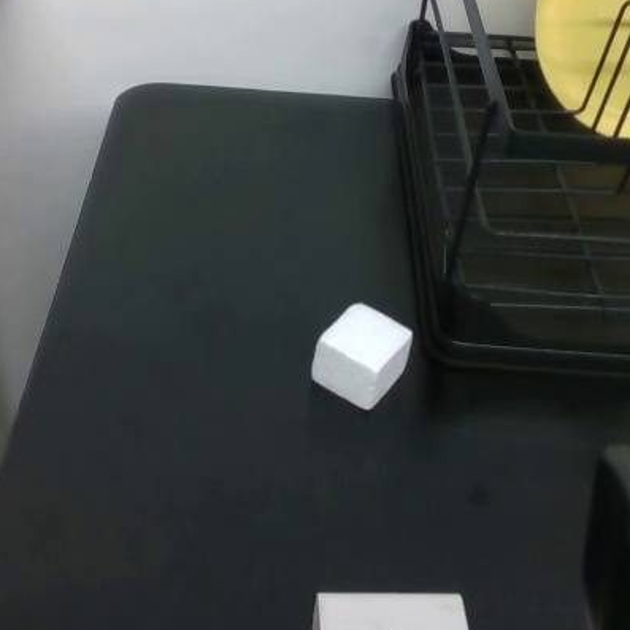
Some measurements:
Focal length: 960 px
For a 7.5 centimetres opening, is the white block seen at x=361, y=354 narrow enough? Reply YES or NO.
YES
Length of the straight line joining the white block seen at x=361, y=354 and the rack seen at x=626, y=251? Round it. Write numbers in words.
twenty centimetres
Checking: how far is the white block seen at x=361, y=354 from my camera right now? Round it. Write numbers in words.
forty-four centimetres
